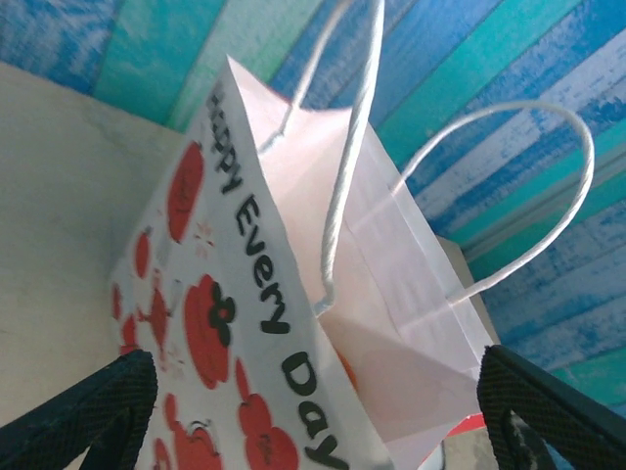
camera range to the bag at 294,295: 141 mm
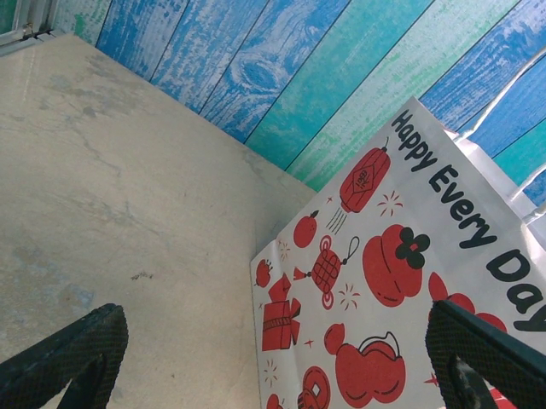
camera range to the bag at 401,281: 226 mm
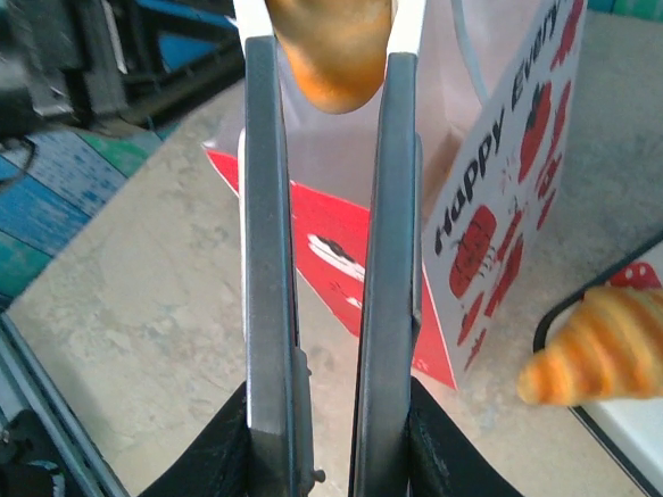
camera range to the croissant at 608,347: 303 mm
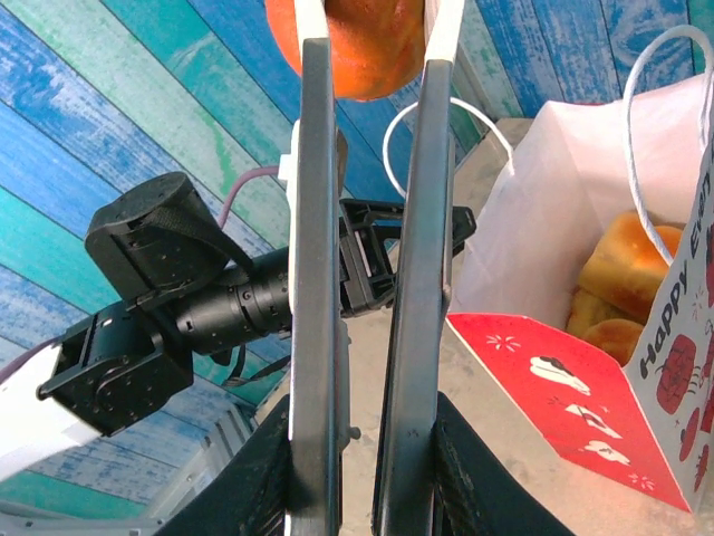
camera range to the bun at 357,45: 143 mm
